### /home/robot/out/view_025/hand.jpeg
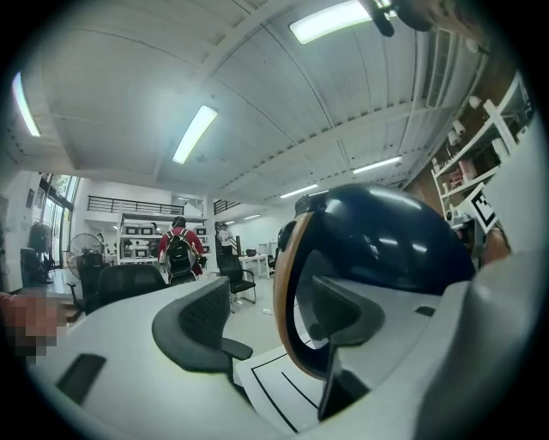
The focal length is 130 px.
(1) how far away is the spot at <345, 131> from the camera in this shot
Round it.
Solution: Relative to the camera, the spot at <345, 131> sits at a depth of 176 centimetres.
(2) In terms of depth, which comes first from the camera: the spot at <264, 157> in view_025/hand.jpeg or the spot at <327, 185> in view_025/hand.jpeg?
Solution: Between the spot at <264, 157> in view_025/hand.jpeg and the spot at <327, 185> in view_025/hand.jpeg, the one closer to the camera is the spot at <264, 157> in view_025/hand.jpeg.
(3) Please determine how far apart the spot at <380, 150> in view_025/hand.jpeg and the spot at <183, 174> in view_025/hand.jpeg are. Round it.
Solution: The distance from the spot at <380, 150> in view_025/hand.jpeg to the spot at <183, 174> in view_025/hand.jpeg is 477 centimetres.
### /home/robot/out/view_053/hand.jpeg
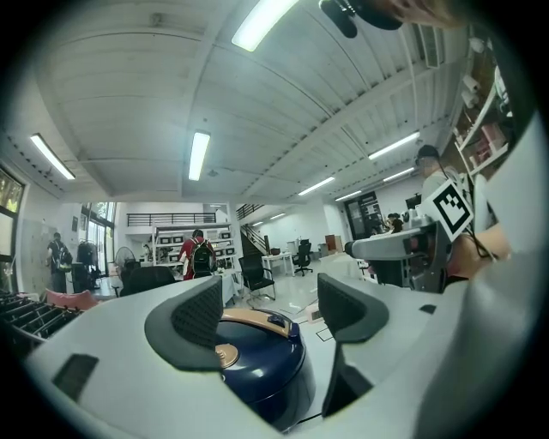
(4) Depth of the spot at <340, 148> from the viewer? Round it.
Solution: Along the camera's viewing axis, the spot at <340, 148> is 252 centimetres out.
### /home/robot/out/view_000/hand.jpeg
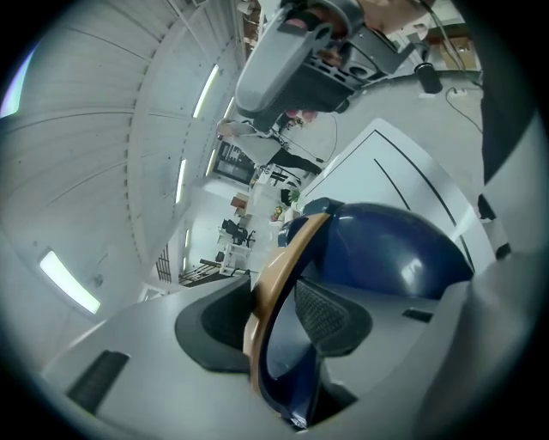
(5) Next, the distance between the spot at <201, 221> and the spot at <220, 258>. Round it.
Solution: The Euclidean distance from the spot at <201, 221> to the spot at <220, 258> measures 234 centimetres.
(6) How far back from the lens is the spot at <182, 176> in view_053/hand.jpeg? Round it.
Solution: Relative to the camera, the spot at <182, 176> in view_053/hand.jpeg sits at a depth of 226 centimetres.
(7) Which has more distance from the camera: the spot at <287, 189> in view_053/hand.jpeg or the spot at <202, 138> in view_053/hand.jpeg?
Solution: Comparing how far the spot at <202, 138> in view_053/hand.jpeg and the spot at <287, 189> in view_053/hand.jpeg are from the camera, the farther is the spot at <287, 189> in view_053/hand.jpeg.
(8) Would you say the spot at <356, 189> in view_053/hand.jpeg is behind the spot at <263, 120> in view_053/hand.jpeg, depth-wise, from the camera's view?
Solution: Yep
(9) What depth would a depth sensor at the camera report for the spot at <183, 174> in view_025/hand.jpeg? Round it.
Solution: From the lens, the spot at <183, 174> in view_025/hand.jpeg is about 261 centimetres away.
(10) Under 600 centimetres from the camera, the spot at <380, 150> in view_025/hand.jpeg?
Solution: Yep
